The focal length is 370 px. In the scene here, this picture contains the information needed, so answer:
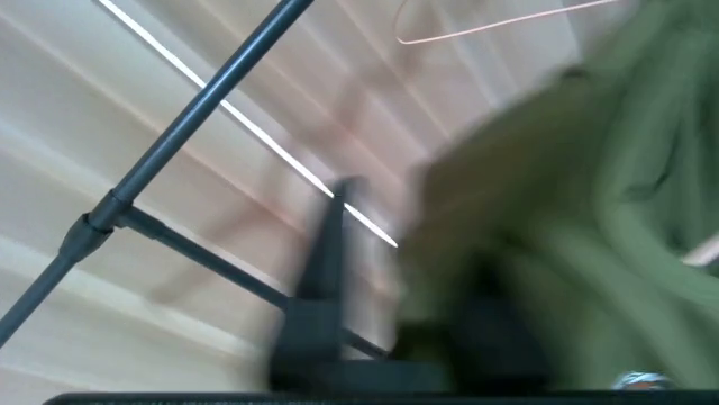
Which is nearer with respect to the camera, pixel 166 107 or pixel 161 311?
pixel 166 107

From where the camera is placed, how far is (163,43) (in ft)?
1.723

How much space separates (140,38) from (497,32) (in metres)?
0.619

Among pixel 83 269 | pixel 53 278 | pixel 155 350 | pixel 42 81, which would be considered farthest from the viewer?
pixel 155 350

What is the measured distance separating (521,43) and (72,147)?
2.699 ft

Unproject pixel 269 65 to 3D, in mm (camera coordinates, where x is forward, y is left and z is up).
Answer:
(592, 139, 220)

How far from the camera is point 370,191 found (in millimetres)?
773

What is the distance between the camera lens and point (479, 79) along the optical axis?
742 mm

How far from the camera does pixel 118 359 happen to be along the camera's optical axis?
742 mm

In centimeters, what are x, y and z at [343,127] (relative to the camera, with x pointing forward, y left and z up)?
(68.7, 2.2, 13.9)

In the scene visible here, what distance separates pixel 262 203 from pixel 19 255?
1.275 feet

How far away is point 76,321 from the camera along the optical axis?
67.7cm

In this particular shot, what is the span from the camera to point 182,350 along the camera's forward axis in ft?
2.598

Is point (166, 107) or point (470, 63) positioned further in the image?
point (470, 63)

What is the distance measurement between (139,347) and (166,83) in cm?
54.3

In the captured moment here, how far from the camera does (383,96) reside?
0.686 meters

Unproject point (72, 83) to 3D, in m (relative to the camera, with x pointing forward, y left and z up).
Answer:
(0.511, 0.398, 0.165)

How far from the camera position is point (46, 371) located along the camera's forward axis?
0.699m

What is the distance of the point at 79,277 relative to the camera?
2.065 ft

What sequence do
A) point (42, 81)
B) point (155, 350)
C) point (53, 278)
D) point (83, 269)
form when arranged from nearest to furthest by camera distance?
point (53, 278), point (42, 81), point (83, 269), point (155, 350)

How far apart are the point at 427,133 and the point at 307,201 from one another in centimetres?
28.4

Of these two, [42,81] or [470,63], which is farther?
[470,63]

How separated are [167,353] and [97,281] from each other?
0.238 metres
